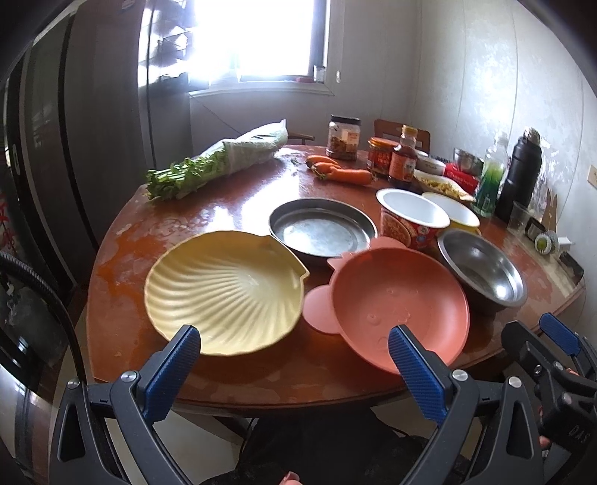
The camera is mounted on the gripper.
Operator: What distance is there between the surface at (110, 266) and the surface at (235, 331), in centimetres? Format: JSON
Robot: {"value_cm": 20.2}
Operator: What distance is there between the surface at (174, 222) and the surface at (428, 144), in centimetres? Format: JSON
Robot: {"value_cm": 155.1}
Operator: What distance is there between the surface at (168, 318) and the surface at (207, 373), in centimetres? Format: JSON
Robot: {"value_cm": 5.7}
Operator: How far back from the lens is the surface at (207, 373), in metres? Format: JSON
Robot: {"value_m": 0.147}
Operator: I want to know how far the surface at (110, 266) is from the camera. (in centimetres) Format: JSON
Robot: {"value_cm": 22.2}
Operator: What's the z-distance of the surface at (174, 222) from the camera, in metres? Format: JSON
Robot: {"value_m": 0.306}
